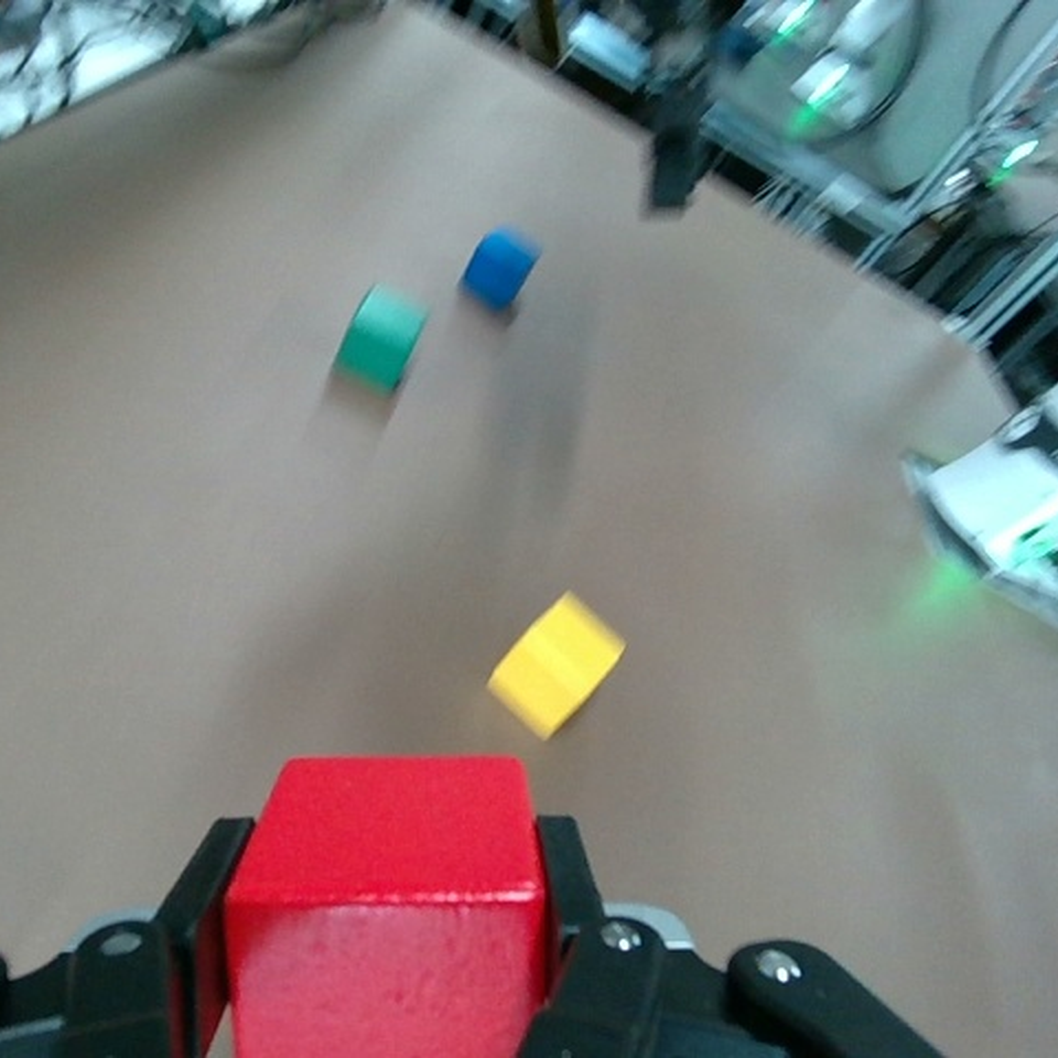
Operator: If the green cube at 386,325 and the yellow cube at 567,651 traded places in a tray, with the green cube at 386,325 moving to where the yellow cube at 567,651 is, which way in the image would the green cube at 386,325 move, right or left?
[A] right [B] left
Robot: [A] right
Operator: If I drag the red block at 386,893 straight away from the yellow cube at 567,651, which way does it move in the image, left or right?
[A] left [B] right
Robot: [A] left
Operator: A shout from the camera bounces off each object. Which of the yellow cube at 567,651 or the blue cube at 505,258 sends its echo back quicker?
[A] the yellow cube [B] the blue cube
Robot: [A] the yellow cube
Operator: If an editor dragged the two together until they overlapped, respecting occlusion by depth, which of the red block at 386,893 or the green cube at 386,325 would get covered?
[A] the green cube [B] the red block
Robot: [A] the green cube
